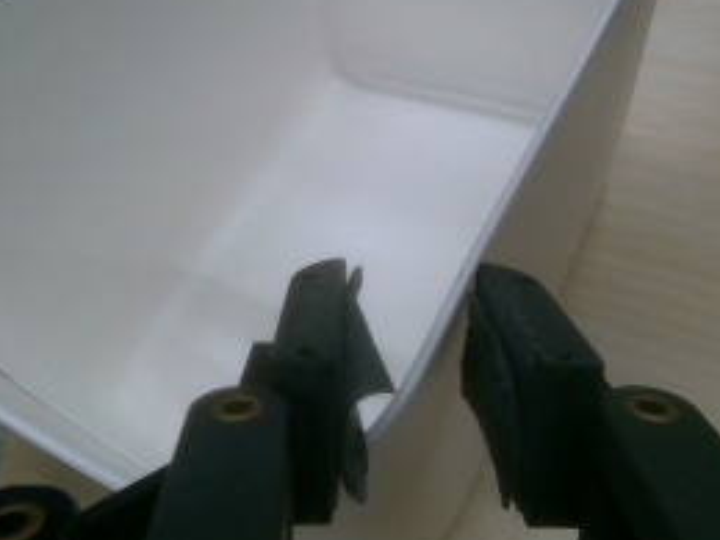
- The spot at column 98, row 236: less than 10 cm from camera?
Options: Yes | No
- No
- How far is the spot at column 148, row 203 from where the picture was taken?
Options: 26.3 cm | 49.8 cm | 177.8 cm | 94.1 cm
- 26.3 cm
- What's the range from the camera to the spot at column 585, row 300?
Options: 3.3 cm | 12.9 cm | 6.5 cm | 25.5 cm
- 25.5 cm
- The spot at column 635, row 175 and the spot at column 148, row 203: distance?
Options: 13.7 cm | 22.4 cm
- 22.4 cm
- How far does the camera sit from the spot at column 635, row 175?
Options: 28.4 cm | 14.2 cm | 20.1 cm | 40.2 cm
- 28.4 cm
